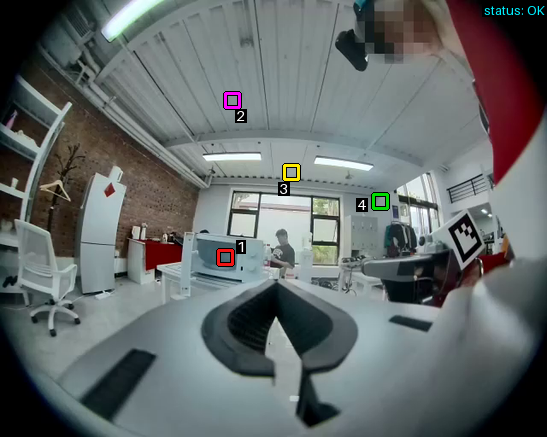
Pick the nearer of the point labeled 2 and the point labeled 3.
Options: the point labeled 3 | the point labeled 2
the point labeled 2

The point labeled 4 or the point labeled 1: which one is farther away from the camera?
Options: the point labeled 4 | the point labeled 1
the point labeled 4

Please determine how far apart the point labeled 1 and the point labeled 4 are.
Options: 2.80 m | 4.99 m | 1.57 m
4.99 m

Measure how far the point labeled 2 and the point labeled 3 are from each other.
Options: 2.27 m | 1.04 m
2.27 m

